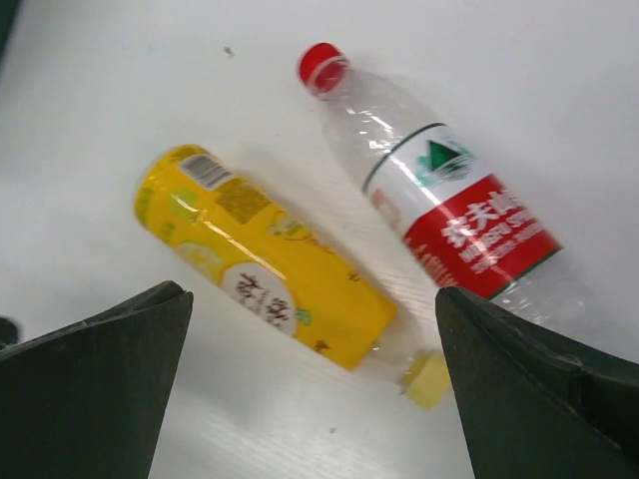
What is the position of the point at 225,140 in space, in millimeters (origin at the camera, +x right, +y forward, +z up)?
(-75, 342, 79)

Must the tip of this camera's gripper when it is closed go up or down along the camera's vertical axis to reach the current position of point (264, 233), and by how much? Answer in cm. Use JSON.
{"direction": "up", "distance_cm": 2.1}

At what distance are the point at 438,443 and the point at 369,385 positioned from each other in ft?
0.17

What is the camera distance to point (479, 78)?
28.7 centimetres

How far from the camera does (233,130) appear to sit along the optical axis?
34.2 cm

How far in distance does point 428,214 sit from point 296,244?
7.6 cm

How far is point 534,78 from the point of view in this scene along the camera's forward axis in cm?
27.5

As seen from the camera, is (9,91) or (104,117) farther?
(9,91)

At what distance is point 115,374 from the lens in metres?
0.10

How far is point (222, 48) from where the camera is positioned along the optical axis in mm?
360

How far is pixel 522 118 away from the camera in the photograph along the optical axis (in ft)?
0.90

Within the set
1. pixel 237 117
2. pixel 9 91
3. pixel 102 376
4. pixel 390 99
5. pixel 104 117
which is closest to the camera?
pixel 102 376

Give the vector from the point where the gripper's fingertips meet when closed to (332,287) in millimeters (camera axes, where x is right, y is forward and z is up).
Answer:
(10, 92, -9)

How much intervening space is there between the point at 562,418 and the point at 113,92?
16.81 inches

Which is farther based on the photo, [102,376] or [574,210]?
[574,210]

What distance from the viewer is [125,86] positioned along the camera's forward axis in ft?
1.27

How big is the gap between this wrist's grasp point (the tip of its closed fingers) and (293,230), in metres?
0.11

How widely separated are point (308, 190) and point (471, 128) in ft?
0.39

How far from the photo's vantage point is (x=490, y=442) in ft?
0.34

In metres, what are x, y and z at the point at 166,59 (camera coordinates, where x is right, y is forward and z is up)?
(-0.136, 0.378, 0.160)

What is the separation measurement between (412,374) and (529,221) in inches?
4.17

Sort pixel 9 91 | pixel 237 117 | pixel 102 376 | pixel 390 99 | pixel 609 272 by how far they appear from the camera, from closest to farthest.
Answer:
pixel 102 376 < pixel 609 272 < pixel 390 99 < pixel 237 117 < pixel 9 91

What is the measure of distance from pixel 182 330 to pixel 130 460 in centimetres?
4.7

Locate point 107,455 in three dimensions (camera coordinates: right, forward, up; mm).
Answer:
(-46, 93, -47)

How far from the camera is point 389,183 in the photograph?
237mm

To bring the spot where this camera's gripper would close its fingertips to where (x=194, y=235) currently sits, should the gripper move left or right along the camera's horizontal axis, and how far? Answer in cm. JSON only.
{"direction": "left", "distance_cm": 7.2}

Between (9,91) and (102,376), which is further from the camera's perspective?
(9,91)
